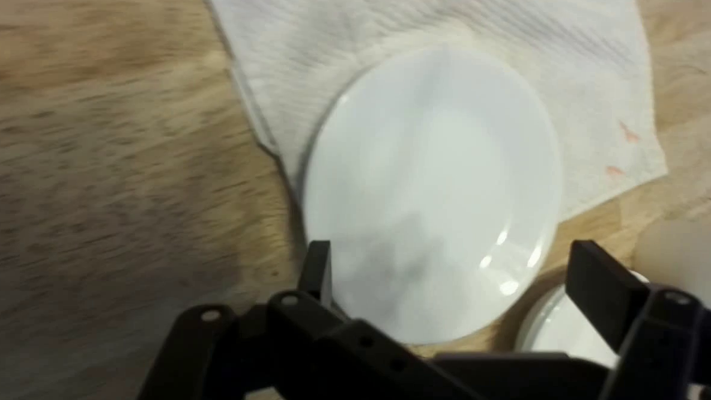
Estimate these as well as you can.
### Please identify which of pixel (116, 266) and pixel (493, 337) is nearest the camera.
Looks like pixel (116, 266).

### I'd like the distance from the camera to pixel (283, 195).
The camera is 23.9 cm from pixel (283, 195).

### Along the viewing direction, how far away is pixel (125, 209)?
It's roughly 21.3 cm from the lens.

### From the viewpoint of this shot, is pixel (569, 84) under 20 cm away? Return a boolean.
False

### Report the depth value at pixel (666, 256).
Roughly 33.1 cm.

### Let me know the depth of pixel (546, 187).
Estimated at 27.7 cm.

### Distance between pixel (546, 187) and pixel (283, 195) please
Straight line: 16.4 cm.

